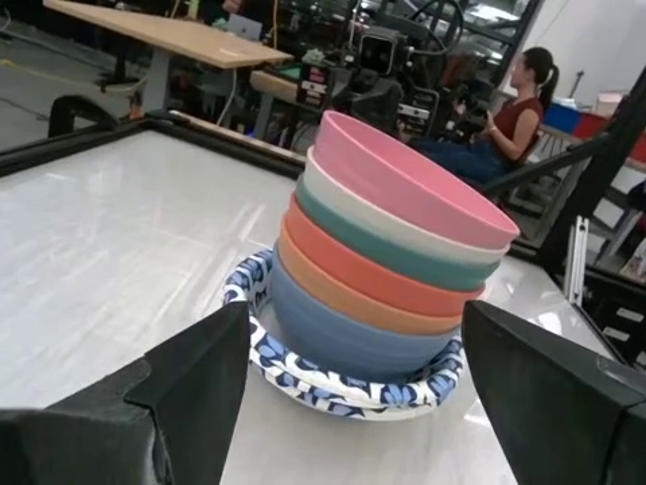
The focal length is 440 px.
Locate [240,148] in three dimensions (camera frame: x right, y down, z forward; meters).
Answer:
(-0.159, -0.179, 0.832)

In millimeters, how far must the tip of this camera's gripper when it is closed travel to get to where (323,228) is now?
167

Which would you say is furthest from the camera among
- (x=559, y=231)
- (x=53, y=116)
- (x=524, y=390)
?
(x=559, y=231)

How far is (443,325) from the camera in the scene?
28.5cm

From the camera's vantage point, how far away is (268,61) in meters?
2.71

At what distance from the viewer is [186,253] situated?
1.479 ft

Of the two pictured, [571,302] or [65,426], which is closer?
[65,426]

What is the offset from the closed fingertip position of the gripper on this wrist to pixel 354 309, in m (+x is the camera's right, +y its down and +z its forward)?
(0.011, 0.021, 0.159)

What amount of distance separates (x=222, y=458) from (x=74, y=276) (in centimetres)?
33.9

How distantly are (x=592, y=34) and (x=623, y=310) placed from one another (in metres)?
3.69

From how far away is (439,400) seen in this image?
0.953ft

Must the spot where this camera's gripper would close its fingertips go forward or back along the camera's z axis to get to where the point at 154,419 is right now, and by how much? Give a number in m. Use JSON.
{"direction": "back", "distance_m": 0.052}

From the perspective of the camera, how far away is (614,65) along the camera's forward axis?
11.791ft

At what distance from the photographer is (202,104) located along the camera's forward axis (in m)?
2.72

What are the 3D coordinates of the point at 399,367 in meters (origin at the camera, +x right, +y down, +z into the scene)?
(0.051, 0.084, 0.292)

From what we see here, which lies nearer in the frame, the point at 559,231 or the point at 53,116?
the point at 53,116

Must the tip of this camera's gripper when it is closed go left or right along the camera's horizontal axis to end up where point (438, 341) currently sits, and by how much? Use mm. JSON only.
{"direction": "right", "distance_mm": 70}

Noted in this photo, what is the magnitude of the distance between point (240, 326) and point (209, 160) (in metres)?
0.71

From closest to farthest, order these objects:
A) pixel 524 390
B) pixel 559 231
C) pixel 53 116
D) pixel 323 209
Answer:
pixel 524 390 < pixel 323 209 < pixel 53 116 < pixel 559 231

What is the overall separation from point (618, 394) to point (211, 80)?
288.7cm

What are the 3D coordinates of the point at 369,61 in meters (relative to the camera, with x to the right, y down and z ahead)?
(0.066, -0.258, 0.623)

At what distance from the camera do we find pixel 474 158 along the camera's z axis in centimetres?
241.6

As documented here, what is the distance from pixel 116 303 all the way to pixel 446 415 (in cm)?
28.9

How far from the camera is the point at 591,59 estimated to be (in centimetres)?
364.2

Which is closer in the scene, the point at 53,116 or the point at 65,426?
the point at 65,426

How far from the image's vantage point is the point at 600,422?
6.2 cm

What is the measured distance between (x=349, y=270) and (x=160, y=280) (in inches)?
8.36
